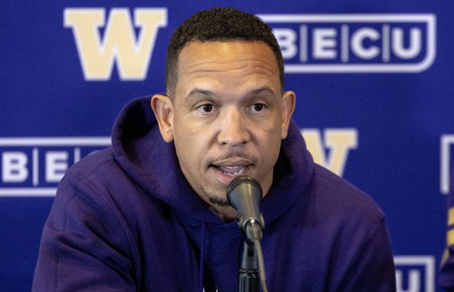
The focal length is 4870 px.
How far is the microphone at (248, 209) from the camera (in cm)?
584.2
